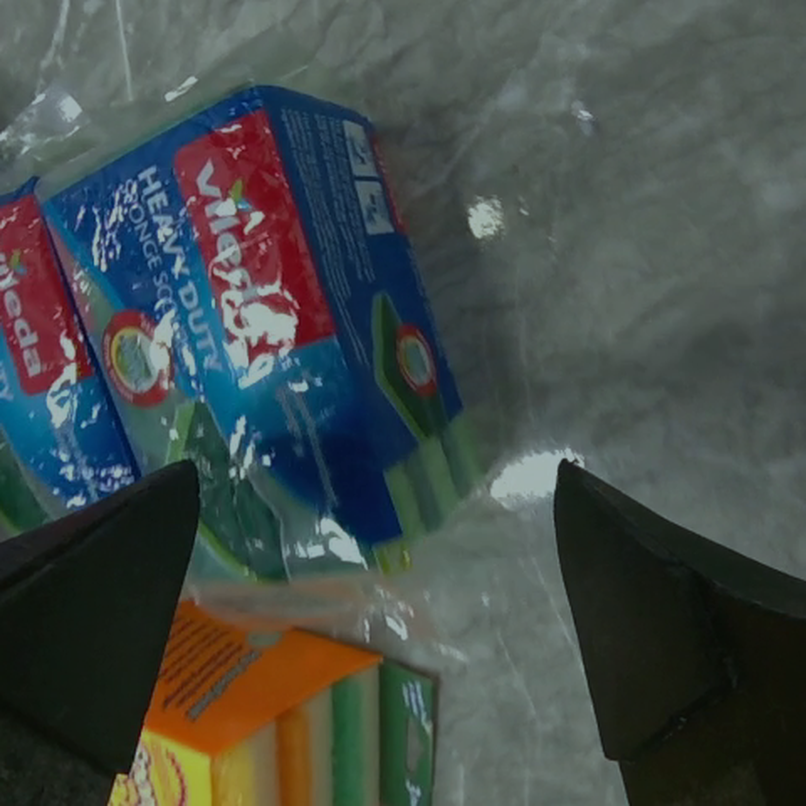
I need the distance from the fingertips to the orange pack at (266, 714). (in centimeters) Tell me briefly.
Approximately 10.8 cm.
